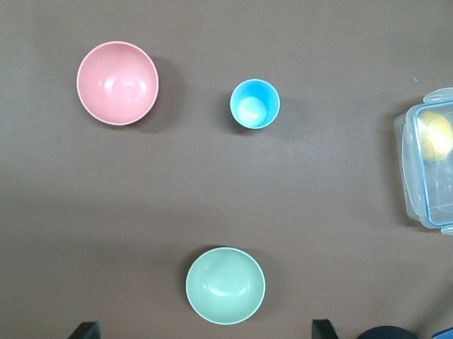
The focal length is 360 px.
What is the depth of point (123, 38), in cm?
62.7
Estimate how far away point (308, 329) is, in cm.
66.7
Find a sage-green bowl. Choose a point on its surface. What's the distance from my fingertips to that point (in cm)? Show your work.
Where the fingertips would meet: pixel (207, 324), depth ≈ 16.4 cm
Sage-green bowl: pixel (224, 286), depth ≈ 65.3 cm
Forward = object depth - fingertip depth = 65.3 - 16.4 = 48.9 cm
Right of the fingertips ≈ -0.1 cm
Down from the fingertips ≈ 10.9 cm
Total distance = sqrt(forward^2 + right^2 + down^2) = sqrt(48.9^2 + (-0.1)^2 + 10.9^2) = 50.1 cm
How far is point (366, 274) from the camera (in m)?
0.658
